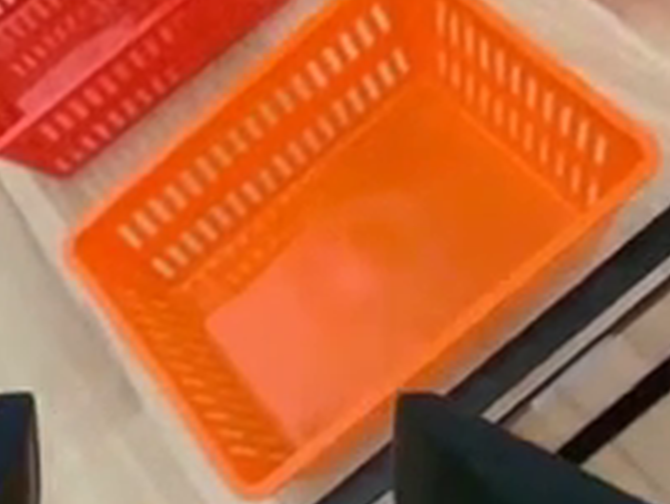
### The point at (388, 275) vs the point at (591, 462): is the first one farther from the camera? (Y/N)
N

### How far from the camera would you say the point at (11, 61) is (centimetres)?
45.7 cm

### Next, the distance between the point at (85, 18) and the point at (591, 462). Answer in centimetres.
29.0 cm

